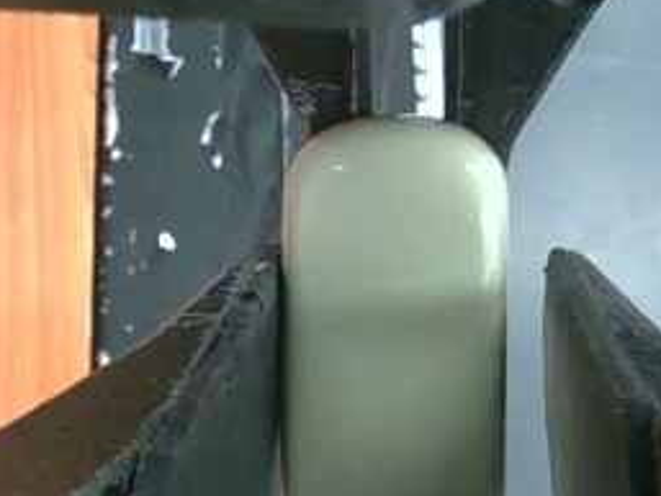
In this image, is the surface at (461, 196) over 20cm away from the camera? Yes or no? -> No
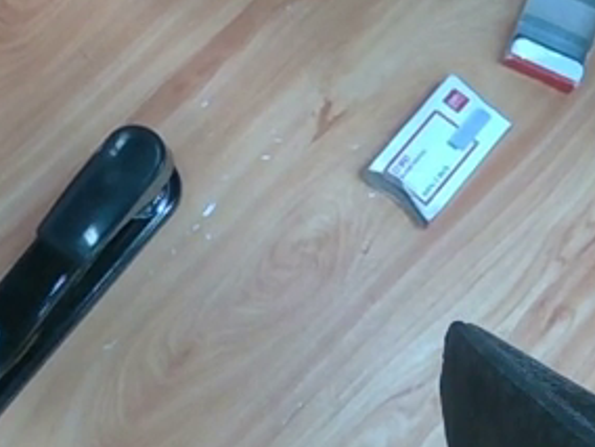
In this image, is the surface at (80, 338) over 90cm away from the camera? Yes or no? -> No
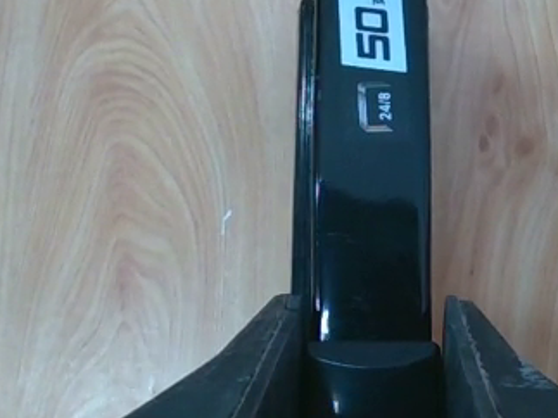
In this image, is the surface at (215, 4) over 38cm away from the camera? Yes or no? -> No
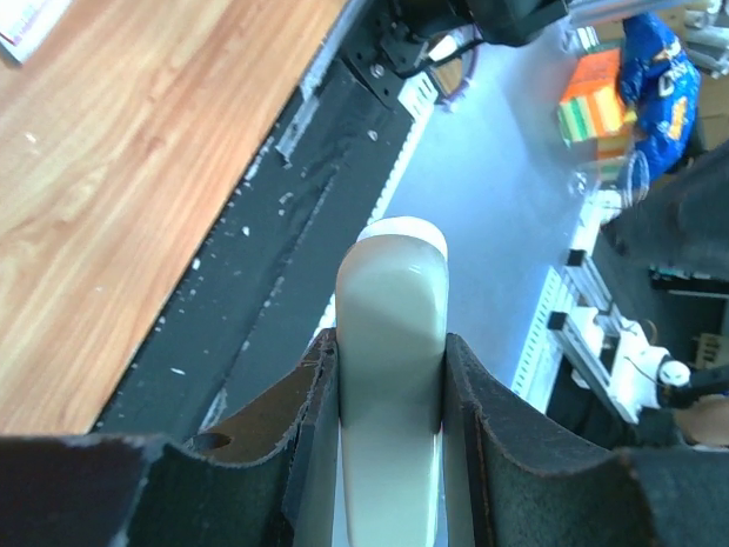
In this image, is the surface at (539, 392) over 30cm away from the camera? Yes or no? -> Yes
